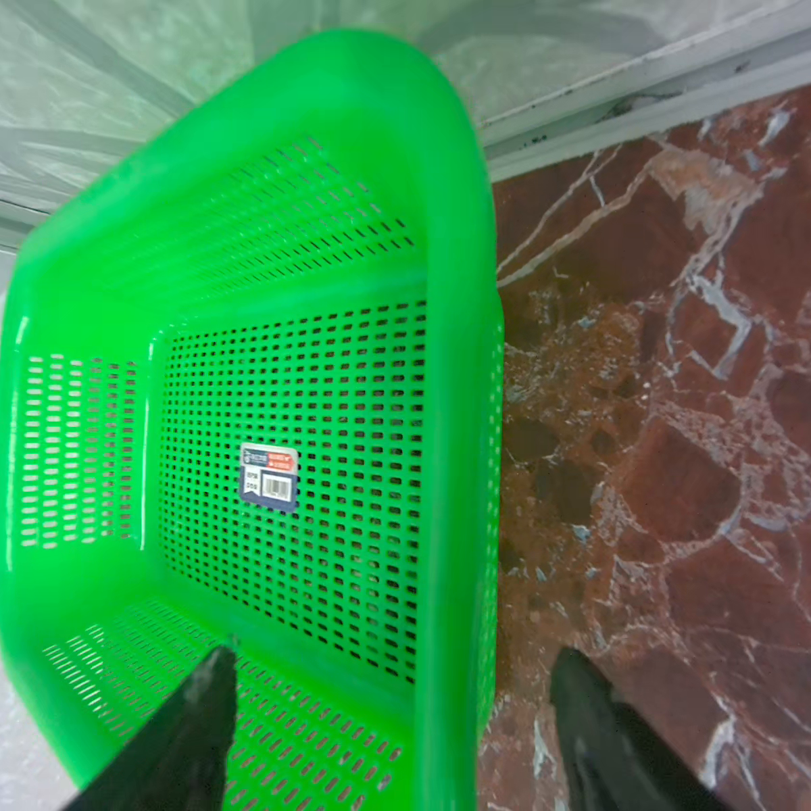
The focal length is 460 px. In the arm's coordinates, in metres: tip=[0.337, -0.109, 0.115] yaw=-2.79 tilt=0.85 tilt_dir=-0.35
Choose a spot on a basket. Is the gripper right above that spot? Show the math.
Basket: pixel (459, 280)
Where the gripper would land: (424, 644)
Offset right in the picture ≈ 0.010 m
Offset up in the picture ≈ 0.077 m
Picture right, in the arm's axes = (cos(yaw), sin(yaw)) = (cos(-2.79), sin(-2.79)) = (-0.939, -0.344)
Picture up, in the arm's axes = (-sin(yaw), cos(yaw)) = (0.344, -0.939)
Move = offset right × picture right + offset up × picture up = 0.010 × (-0.939, -0.344) + 0.077 × (0.344, -0.939) = (0.017, -0.076) m
New position = tip + move = (0.337, -0.109) + (0.017, -0.076) = (0.354, -0.185) m
Length of the move = √(0.017² + (-0.076)²) = 0.078 m
Lined up (within 0.02 m)? 0.078 ≥ 0.02, so no
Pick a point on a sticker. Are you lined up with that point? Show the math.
Sticker: pixel (269, 476)
Where the gripper would land: (424, 644)
Offset right in the picture ≈ -0.178 m
Offset up in the picture ≈ 0.017 m
Picture right, in the arm's axes = (cos(yaw), sin(yaw)) = (cos(-2.79), sin(-2.79)) = (-0.939, -0.344)
Picture up, in the arm's axes = (-sin(yaw), cos(yaw)) = (0.344, -0.939)
Move = offset right × picture right + offset up × picture up = -0.178 × (-0.939, -0.344) + 0.017 × (0.344, -0.939) = (0.173, 0.045) m
New position = tip + move = (0.337, -0.109) + (0.173, 0.045) = (0.510, -0.064) m
Length of the move = √(0.173² + 0.045²) = 0.179 m
Lined up (within 0.02 m)? 0.179 ≥ 0.02, so no
